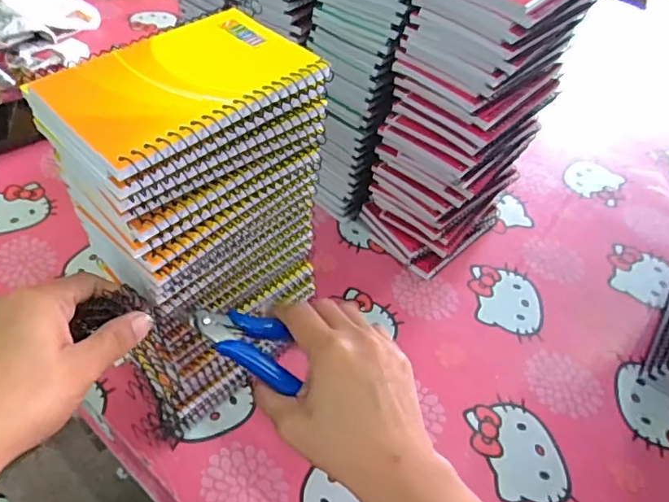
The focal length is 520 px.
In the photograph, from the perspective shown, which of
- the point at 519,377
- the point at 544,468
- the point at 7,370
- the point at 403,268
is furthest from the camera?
the point at 403,268

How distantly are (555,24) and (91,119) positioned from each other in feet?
1.141

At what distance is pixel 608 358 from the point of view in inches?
20.74

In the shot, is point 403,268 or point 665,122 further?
point 665,122

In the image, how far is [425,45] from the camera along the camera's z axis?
421 mm

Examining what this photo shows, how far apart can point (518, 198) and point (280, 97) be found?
18.58 inches

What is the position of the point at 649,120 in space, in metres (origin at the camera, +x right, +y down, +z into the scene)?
(0.474, -0.198, 0.842)

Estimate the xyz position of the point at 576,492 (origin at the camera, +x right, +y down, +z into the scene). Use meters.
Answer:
(0.189, 0.190, 0.435)

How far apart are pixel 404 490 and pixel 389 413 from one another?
0.121 feet

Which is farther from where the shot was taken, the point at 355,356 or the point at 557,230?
the point at 557,230

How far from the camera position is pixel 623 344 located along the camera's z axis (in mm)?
540

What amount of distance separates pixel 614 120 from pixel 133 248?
0.777 meters

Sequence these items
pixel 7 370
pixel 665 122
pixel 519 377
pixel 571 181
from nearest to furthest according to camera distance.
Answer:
pixel 7 370 → pixel 519 377 → pixel 571 181 → pixel 665 122

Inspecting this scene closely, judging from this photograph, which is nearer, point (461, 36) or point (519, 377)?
point (461, 36)

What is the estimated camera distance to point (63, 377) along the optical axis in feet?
0.747

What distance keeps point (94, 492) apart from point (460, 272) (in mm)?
1000

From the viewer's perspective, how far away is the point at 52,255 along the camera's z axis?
1.686ft

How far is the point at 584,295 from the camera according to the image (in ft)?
1.861

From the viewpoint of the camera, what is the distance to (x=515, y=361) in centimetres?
51.1

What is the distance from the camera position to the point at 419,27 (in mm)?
415

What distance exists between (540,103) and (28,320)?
0.439 meters

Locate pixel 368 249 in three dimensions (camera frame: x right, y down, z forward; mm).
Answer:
(35, -2, 579)

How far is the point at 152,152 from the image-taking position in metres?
0.220
